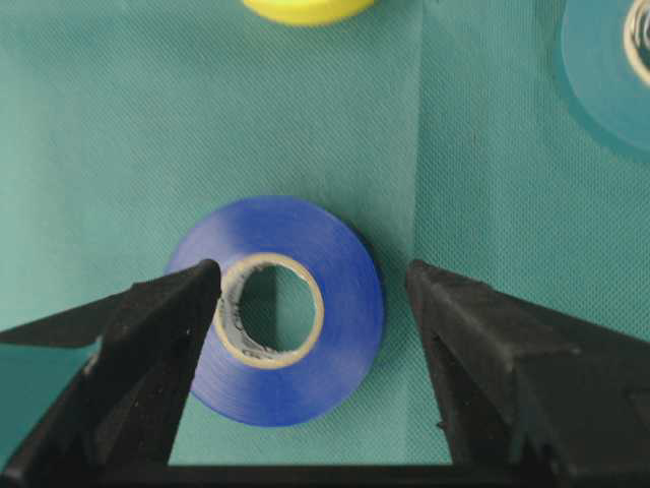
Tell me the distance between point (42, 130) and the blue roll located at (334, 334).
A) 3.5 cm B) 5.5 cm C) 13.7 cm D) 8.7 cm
C
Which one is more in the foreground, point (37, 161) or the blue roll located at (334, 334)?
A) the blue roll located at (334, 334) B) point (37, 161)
A
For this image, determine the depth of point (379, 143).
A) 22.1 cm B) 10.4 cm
A
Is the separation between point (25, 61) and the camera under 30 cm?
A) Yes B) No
A
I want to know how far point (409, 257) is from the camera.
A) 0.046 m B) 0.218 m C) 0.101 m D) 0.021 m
B
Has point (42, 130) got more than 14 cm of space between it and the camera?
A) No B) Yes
B
